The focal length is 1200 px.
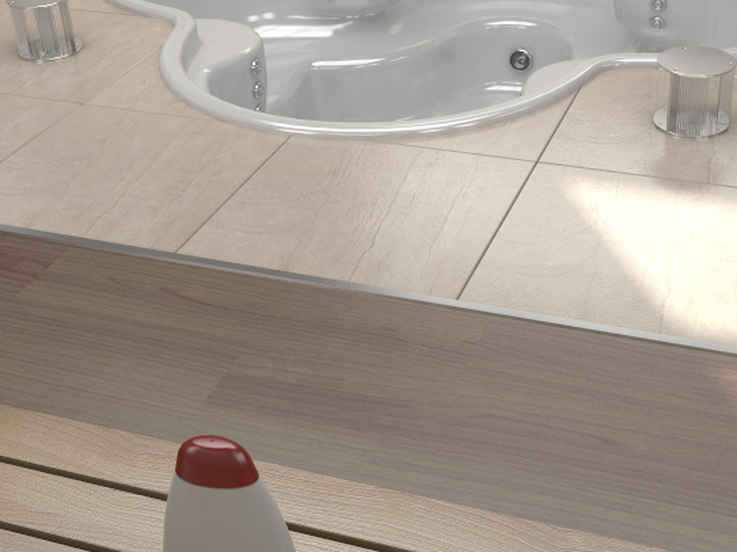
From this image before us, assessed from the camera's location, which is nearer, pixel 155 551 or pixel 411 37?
pixel 155 551

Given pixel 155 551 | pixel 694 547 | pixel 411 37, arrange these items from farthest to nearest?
1. pixel 411 37
2. pixel 694 547
3. pixel 155 551

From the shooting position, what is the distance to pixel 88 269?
2018mm

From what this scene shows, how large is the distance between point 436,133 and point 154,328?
0.78 meters

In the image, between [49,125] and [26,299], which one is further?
[49,125]

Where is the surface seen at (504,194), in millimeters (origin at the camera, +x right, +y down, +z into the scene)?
(244, -147, 2151)

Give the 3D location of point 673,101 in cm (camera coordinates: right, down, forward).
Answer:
(59, -34, 229)

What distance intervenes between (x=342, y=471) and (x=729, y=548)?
488 millimetres

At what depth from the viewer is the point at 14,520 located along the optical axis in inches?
52.0

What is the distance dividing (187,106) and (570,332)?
44.0 inches

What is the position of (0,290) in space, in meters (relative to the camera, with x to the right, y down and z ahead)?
(-0.59, 0.02, 1.98)

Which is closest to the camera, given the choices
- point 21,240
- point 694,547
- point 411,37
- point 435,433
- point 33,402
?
point 694,547

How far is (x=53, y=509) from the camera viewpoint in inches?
52.4

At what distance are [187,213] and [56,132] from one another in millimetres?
482

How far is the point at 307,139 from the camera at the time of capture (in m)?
2.39

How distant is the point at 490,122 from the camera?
2.39 meters

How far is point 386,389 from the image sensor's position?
5.56 feet

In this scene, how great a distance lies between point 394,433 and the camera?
162 centimetres

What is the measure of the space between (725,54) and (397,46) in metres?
1.66

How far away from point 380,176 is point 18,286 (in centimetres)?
67

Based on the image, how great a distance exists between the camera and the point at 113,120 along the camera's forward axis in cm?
251

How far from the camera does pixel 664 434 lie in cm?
158

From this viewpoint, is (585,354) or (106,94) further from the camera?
(106,94)
